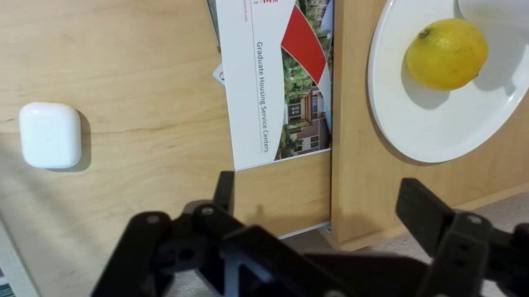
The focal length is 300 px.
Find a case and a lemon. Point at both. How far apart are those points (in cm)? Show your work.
Case: pixel (50, 135), depth ≈ 26.7 cm
Lemon: pixel (447, 54), depth ≈ 29.1 cm
Offset across the image ≈ 37.3 cm
Depth offset = 29.1 - 26.7 = 2.4 cm
Distance = √(offset across the image² + depth offset²) = √(37.3² + 2.4²) = 37.4 cm
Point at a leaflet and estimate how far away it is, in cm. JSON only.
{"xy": [251, 91], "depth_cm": 33.1}
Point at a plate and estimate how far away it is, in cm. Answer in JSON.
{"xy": [430, 132], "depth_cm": 38.6}
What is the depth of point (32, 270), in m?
0.314
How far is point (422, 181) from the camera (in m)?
0.429
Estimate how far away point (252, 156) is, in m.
0.362
